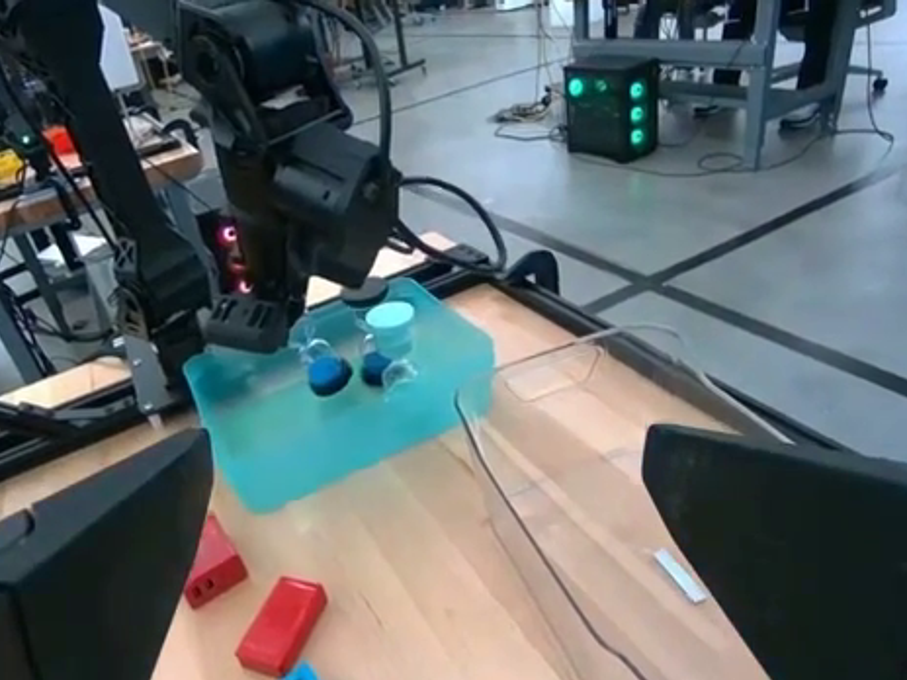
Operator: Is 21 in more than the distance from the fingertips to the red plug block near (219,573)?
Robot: Yep
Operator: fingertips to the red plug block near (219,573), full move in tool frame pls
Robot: Left by 4.9 in, down by 10.1 in and forward by 10.7 in
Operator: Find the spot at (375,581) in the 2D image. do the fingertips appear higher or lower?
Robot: Higher
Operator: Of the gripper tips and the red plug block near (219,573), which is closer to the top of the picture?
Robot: The gripper tips
